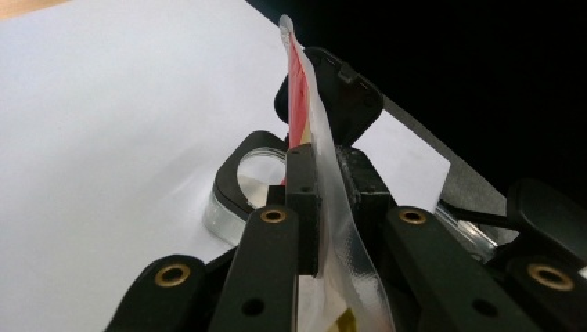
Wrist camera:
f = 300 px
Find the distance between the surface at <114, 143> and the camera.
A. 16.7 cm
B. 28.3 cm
B
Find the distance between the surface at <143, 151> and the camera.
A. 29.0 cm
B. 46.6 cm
A
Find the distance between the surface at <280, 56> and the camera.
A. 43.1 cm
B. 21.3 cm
A
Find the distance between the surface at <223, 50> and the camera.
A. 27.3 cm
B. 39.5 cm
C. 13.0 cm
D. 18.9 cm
B
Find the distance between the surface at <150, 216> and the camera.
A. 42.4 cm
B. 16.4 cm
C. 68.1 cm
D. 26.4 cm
D
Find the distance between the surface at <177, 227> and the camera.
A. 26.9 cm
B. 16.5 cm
A
